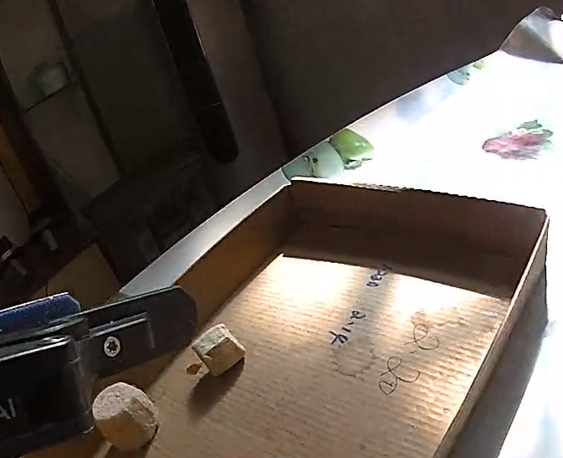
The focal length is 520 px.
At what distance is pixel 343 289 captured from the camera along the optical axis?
32.2 cm

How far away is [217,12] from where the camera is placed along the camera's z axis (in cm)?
184.9

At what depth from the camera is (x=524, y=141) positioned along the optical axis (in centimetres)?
42.5

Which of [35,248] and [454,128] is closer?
[454,128]

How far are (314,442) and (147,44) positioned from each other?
1936mm

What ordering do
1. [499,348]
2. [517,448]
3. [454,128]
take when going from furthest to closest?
1. [454,128]
2. [499,348]
3. [517,448]

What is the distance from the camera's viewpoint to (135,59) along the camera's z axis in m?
1.895

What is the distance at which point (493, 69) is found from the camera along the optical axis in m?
0.591

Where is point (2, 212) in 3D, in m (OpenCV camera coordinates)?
(-1.121, -0.123, 1.839)

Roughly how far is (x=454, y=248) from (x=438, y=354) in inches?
3.55

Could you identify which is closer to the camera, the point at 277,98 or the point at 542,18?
the point at 542,18

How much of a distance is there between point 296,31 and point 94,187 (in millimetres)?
977

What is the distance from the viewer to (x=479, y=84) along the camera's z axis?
22.26 inches

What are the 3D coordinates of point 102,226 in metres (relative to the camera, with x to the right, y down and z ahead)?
(-0.564, -0.028, 1.551)

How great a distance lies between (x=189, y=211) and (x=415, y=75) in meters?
0.939

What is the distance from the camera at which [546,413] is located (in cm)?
20.1

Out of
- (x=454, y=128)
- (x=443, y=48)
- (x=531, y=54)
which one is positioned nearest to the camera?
(x=454, y=128)

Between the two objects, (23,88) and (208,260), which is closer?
(208,260)

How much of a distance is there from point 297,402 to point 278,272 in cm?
12.4

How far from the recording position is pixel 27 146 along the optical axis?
180.9 cm

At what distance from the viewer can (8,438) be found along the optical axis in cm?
8.4

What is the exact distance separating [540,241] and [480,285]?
50mm

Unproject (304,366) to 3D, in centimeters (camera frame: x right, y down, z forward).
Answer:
(1.2, 7.6, 27.8)
